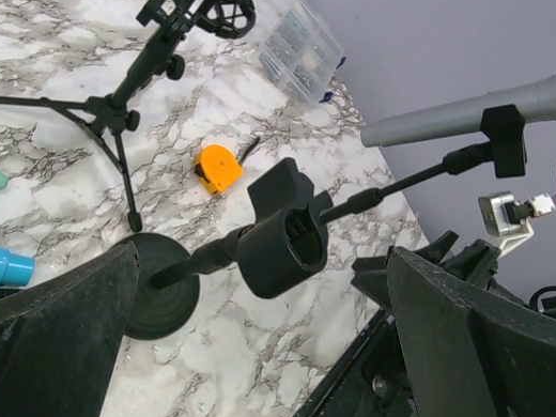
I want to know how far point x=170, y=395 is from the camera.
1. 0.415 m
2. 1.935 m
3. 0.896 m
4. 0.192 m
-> 1
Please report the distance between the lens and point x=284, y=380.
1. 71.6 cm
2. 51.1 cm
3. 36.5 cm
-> 2
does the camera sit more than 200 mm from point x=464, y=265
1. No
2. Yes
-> 2
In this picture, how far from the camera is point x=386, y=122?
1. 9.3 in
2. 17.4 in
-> 2
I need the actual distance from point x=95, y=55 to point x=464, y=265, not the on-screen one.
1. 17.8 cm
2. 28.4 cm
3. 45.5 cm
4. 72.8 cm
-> 3
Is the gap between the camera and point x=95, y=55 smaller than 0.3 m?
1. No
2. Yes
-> 1
